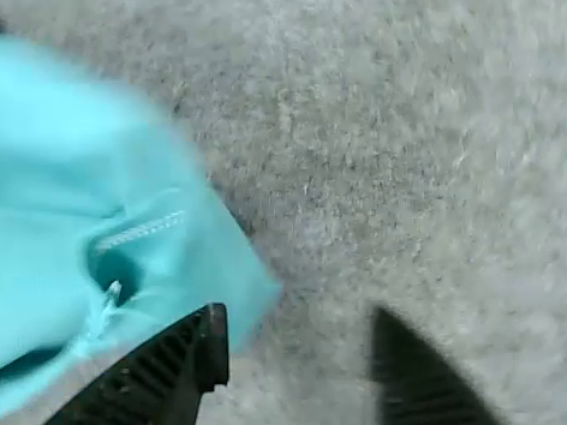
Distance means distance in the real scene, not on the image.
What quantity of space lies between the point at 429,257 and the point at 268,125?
3.68 inches

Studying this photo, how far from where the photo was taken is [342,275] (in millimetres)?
243

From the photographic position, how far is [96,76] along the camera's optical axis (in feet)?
0.749

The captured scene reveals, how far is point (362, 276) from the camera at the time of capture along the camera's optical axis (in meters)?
0.245

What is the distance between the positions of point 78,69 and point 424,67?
0.502 ft

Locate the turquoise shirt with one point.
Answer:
(24, 226)

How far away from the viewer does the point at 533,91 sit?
0.267 meters

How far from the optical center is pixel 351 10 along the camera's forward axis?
252 millimetres

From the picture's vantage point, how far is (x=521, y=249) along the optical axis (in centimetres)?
26.1

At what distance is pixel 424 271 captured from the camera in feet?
0.820

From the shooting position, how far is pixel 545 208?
0.264m

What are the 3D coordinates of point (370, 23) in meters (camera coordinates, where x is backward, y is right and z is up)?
(-0.253, 0.039, 0.085)

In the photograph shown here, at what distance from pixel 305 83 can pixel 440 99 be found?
6.3 cm

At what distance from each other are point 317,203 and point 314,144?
0.026 m

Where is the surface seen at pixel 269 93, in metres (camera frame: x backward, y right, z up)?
(-0.242, -0.006, 0.052)
